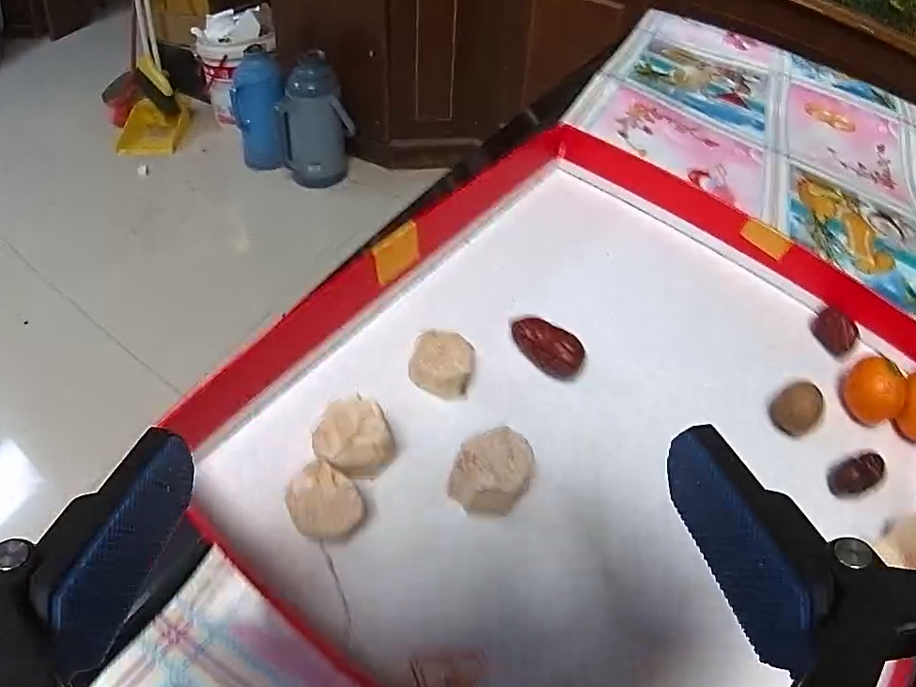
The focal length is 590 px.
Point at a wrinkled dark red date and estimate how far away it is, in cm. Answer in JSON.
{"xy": [540, 340], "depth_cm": 23.3}
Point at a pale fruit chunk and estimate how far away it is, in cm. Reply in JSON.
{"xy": [352, 437], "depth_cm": 19.3}
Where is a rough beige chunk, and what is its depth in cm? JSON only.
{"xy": [493, 467], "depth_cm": 18.8}
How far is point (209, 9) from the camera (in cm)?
171.8
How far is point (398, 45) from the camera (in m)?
1.42
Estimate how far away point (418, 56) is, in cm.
146.1
